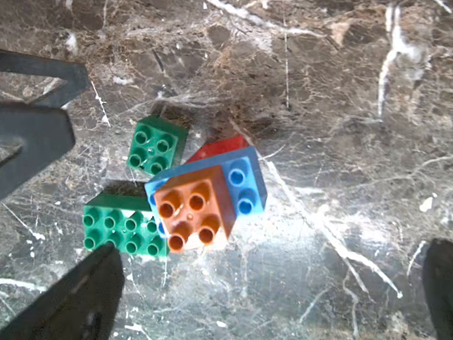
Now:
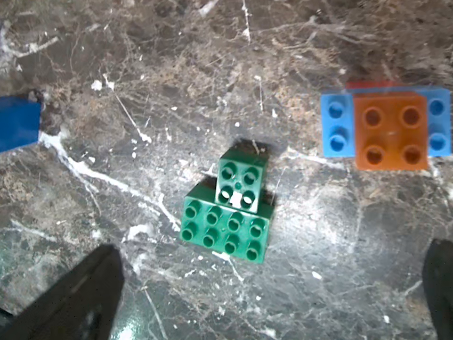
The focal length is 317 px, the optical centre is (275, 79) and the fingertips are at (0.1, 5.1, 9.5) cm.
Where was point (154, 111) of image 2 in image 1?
[40, 209]
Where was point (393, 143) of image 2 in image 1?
[189, 227]
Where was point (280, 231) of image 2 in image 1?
[179, 293]
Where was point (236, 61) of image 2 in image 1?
[102, 147]
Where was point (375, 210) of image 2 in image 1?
[256, 252]
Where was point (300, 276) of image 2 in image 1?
[207, 328]
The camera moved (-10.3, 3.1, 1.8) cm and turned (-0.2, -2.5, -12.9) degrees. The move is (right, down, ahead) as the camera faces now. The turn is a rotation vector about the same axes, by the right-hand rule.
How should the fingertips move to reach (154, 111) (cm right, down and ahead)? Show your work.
In image 1: (40, 209)
Lens distortion: small
Without the rotation = (40, 209) rotated by (0.2, 2.5, 12.9) degrees = (39, 151)
Parallax in x = 39 - 154 = -115 px
Pixels from centre = 39 - 275 = -236 px
Depth = (focal length · move right - pixels from centre · move ahead) / parallax = (317 · (-10.3) - (-236) · 1.8) / (-115) = (-3265.1 - (-424.8)) / (-115) = -2840.3 / (-115) = 24.7 cm
Right of the camera = (x - centre x) · depth / focal length = (154 - 275) · 24.7 / 317 = -9.4 cm
Down from the camera = (y - centre y) · depth / focal length = (111 - 79) · 24.7 / 317 = 2.5 cm
From the fingertips = (right, down, depth) - fingertips = (-9.4, 2.5, 24.7) - (0.1, 5.1, 9.5) = (-9.5, -2.6, 15.2) cm
If I closed now, would that point be between the fingertips? no
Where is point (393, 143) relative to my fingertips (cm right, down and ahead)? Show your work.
In image 1: (189, 227)
Lens distortion: small
Without the rotation = (189, 227) rotated by (0.2, 2.5, 12.9) degrees = (174, 203)
Parallax in x = 174 - 393 = -219 px
Pixels from centre = 174 - 275 = -101 px
Depth = (focal length · move right - pixels from centre · move ahead) / parallax = (317 · (-10.3) - (-101) · 1.8) / (-219) = (-3265.1 - (-181.8)) / (-219) = -3083.3 / (-219) = 14.1 cm
Right of the camera ≈ 5.3 cm
Down from the camera ≈ 2.7 cm
From the fingertips = (right, down, depth) - fingertips = (5.3, 2.7, 14.1) - (0.1, 5.1, 9.5) = (5.2, -2.4, 4.6) cm
If I closed now, would that point be between the fingertips? no
